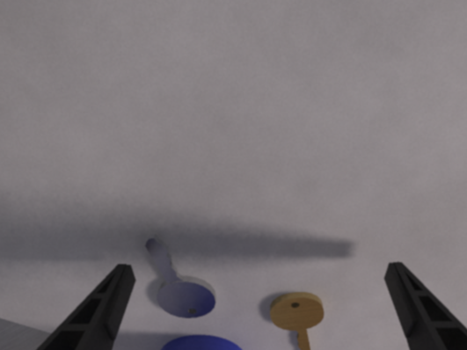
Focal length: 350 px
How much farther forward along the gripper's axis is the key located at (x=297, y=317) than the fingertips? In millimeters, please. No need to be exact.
6 millimeters
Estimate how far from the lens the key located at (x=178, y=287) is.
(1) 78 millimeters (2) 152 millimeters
(2) 152 millimeters
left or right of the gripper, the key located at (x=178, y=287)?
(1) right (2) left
(2) left
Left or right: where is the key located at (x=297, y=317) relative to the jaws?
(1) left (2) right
(2) right
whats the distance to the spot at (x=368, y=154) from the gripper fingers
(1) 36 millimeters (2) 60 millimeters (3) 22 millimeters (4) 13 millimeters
(2) 60 millimeters
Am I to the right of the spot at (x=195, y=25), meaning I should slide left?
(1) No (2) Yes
(2) Yes
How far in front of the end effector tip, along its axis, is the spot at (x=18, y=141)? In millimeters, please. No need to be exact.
9 millimeters
